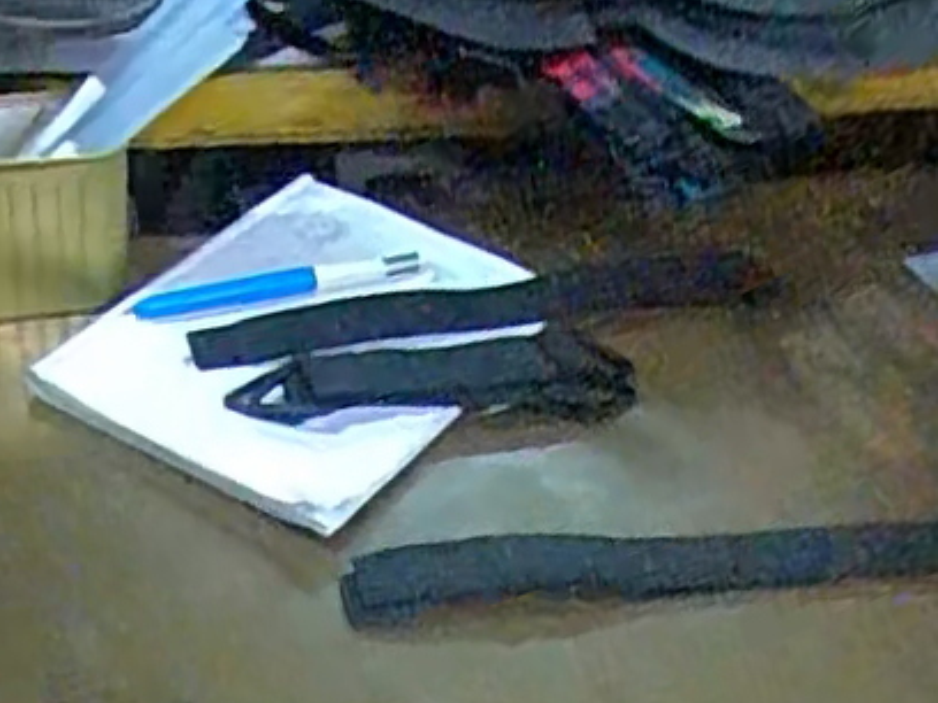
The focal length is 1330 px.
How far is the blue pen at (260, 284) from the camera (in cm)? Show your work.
Edges: (130, 311), (423, 262)
Actual span parallel to the image plane ≈ 13.2 cm
Span in the image = √((423 − 130)² + (311 − 262)²) = 297 px
Depth = focal length × actual span ÷ span in the image = 1330 × 13.2 ÷ 297 = 59.1 cm
